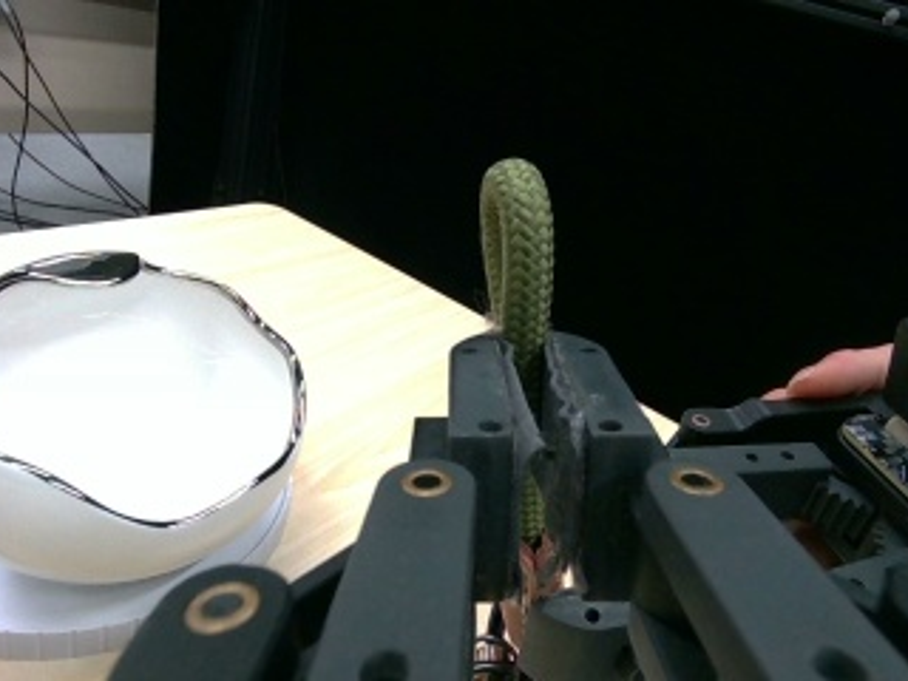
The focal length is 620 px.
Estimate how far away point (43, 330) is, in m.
0.241
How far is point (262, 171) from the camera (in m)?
1.409
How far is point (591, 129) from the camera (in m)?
0.982
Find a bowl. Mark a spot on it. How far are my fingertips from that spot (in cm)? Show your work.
Where the fingertips would meet: at (526, 381), depth ≈ 11.4 cm
Bowl: at (109, 424), depth ≈ 27.3 cm
Ahead = object depth - fingertip depth = 27.3 - 11.4 = 15.9 cm
Right of the fingertips ≈ -17.2 cm
Down from the fingertips ≈ 3.0 cm
Total distance = sqrt(ahead^2 + right^2 + down^2) = sqrt(15.9^2 + (-17.2)^2 + 3.0^2) = 23.6 cm
